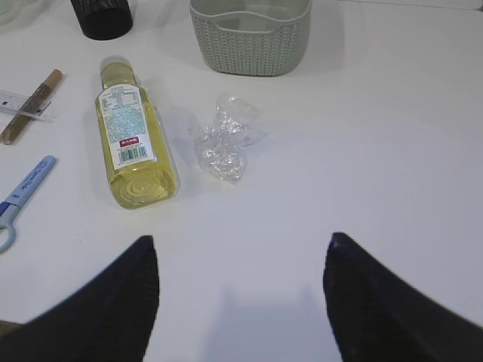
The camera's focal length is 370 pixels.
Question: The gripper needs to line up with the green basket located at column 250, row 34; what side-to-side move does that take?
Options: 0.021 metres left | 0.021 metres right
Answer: 0.021 metres right

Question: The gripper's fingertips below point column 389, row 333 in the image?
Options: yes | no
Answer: no

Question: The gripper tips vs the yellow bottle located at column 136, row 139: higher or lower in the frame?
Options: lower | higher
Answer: lower

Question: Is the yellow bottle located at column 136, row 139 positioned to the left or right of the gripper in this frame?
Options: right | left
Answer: left

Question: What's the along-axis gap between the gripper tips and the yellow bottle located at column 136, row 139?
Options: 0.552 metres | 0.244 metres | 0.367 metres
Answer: 0.244 metres

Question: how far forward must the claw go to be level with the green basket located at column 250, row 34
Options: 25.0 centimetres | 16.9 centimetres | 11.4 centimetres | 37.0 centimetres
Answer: 37.0 centimetres

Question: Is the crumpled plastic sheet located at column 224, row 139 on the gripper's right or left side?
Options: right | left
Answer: left

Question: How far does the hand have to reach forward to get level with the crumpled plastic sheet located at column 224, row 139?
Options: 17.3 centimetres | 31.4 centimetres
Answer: 31.4 centimetres

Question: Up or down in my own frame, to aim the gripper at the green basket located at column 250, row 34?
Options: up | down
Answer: up

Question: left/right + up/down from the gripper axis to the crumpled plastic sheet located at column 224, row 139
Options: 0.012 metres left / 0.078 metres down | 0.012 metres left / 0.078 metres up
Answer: 0.012 metres left / 0.078 metres down

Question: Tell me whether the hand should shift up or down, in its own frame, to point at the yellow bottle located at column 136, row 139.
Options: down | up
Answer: down

